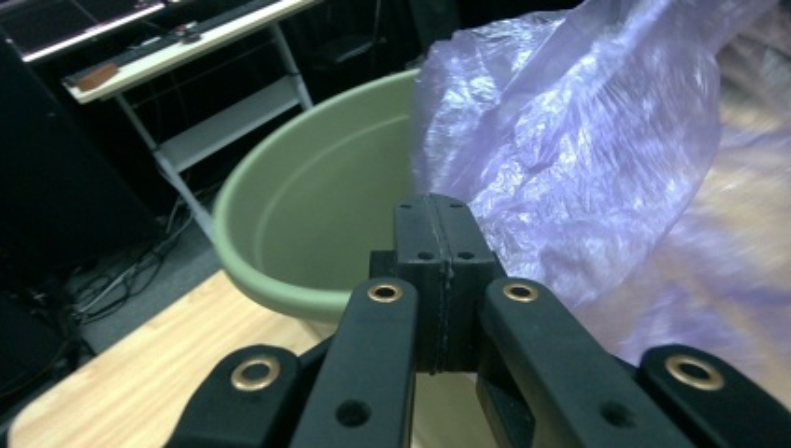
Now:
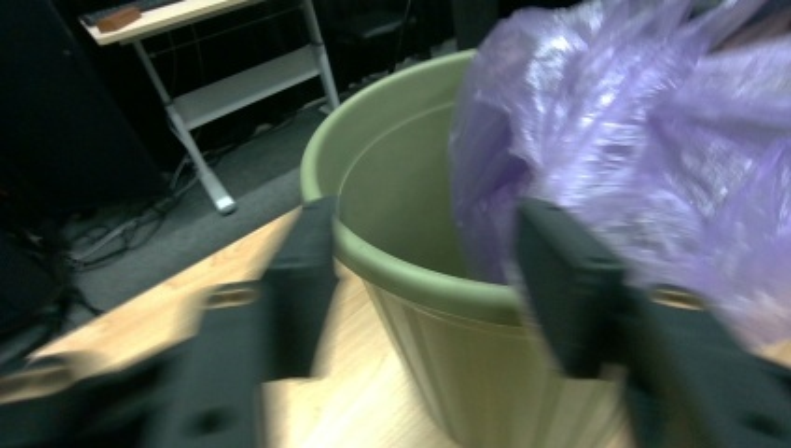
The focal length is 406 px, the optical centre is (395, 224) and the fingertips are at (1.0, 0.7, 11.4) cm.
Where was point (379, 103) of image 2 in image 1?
[310, 132]
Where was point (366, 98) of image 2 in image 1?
[294, 129]
